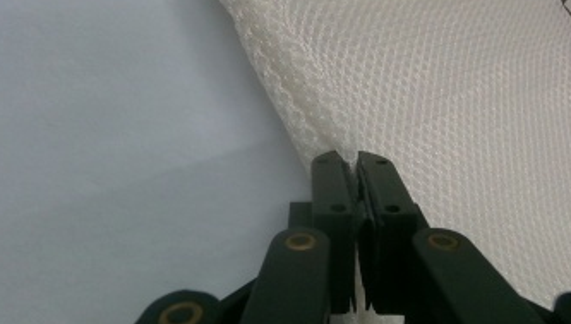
How far from the spot at pixel x=186, y=35 is the spot at pixel x=463, y=122? Answer in mm. Roughly is fine. Return JSON.
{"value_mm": 119}
How far into the scene is the spot at pixel x=390, y=95, counting from the camera? Answer in mm. Roughly is fine. Return JSON.
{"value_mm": 143}
The spot at pixel x=549, y=120 and the spot at pixel x=544, y=0: distance? Answer in mm. Roughly is fine. Return JSON.
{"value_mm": 72}
Report the depth value at the spot at pixel x=549, y=120. Answer in mm. Roughly is fine. Return JSON.
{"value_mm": 176}
